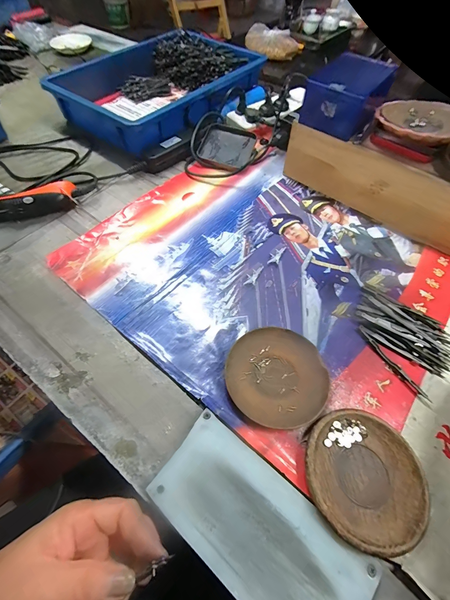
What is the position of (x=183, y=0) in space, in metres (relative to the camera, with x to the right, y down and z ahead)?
(-0.246, -1.782, 1.677)

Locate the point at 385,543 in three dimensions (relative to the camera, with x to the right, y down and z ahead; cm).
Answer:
(13.8, 20.9, 24.1)

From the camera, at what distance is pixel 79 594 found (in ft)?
0.560

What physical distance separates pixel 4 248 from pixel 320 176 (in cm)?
52.9

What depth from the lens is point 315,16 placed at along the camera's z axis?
118.6cm

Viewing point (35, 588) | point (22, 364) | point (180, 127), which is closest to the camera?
point (35, 588)

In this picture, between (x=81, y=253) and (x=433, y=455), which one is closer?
(x=433, y=455)

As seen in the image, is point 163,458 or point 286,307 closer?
point 163,458

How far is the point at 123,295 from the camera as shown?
1.286ft

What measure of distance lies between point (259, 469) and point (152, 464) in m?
0.107

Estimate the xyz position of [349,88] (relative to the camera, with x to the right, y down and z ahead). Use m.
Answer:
(0.175, -0.298, 0.397)

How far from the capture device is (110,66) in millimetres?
631

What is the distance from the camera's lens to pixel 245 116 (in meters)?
0.589

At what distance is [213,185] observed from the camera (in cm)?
52.4

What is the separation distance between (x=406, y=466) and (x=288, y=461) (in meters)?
0.116

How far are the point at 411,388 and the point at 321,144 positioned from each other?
384 millimetres

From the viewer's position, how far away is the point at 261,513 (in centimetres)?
25.8

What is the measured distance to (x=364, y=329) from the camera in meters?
0.361

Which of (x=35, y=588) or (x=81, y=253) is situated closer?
(x=35, y=588)

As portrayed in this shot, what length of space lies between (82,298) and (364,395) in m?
0.381

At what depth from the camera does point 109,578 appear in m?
0.179

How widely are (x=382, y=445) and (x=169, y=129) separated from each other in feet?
1.983

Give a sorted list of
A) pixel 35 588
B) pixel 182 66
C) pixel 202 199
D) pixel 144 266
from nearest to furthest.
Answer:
1. pixel 35 588
2. pixel 144 266
3. pixel 202 199
4. pixel 182 66
